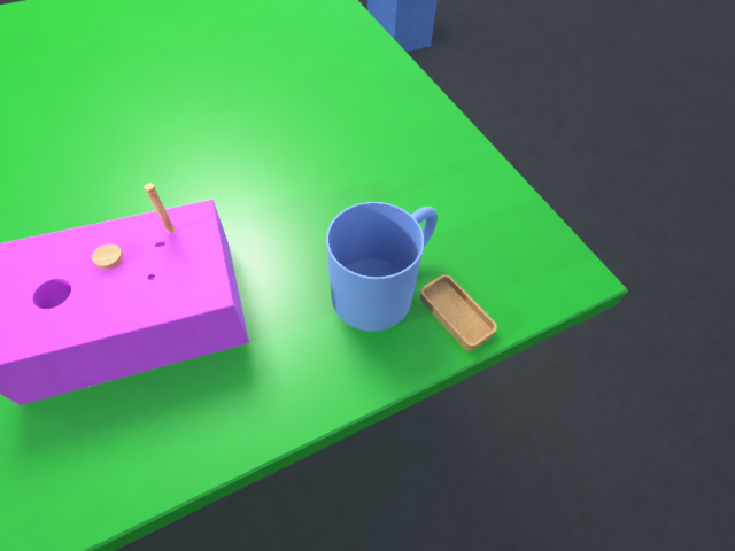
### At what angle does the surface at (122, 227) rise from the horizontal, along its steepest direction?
0 deg.

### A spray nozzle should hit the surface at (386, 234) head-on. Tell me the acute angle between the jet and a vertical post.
90 deg.

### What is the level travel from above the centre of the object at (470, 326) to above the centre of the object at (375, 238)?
3.0 inches.

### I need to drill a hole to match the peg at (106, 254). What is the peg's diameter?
0.8 inches.

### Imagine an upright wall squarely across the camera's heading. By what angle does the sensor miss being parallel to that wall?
56 deg.

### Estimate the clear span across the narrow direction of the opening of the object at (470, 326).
1.1 inches.

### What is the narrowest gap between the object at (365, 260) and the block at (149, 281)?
2.9 inches.

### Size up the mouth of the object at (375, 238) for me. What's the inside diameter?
2.7 inches.

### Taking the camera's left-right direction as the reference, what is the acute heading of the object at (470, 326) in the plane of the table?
54 deg.

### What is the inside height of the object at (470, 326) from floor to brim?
0.3 inches.

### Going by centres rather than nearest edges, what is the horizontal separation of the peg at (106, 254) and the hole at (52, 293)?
1.7 inches.

